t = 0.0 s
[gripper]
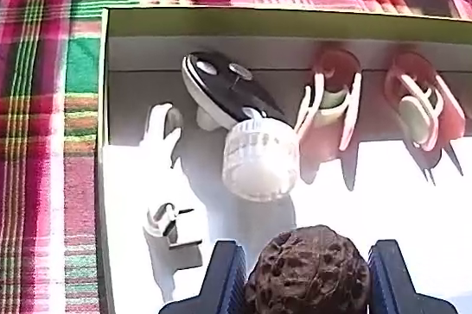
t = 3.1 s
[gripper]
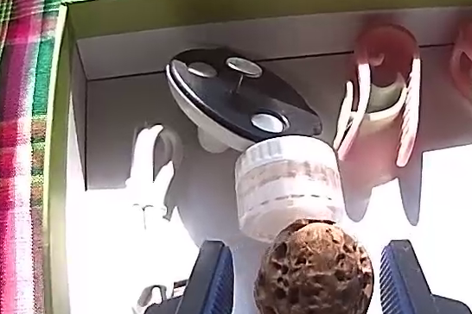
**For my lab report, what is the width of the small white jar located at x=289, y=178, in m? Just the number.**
0.027

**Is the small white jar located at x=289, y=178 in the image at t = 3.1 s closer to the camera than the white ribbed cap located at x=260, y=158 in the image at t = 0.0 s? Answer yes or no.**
Yes

